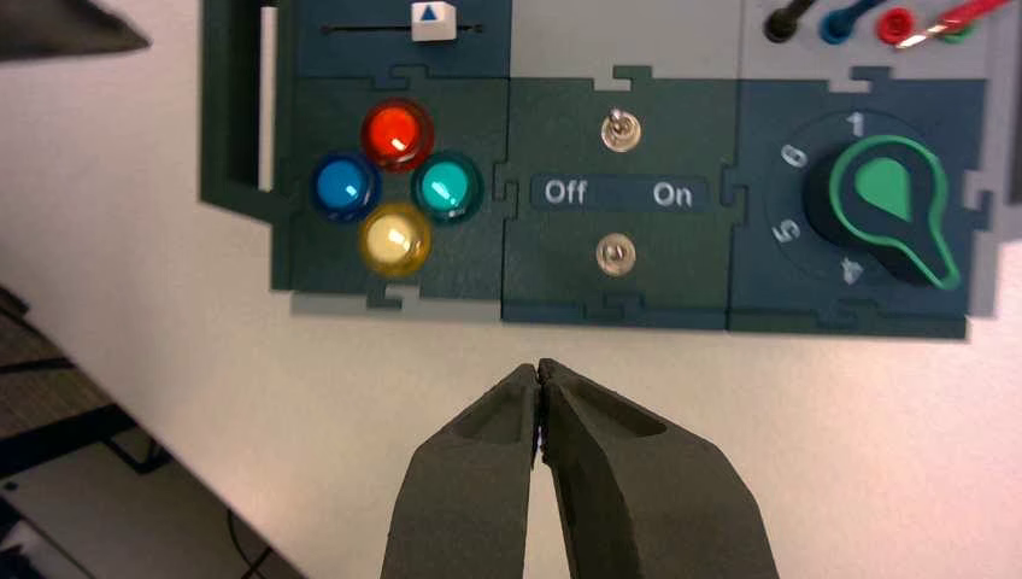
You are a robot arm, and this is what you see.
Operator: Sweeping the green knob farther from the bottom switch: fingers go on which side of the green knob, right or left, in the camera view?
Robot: left
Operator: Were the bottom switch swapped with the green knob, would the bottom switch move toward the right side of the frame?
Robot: yes
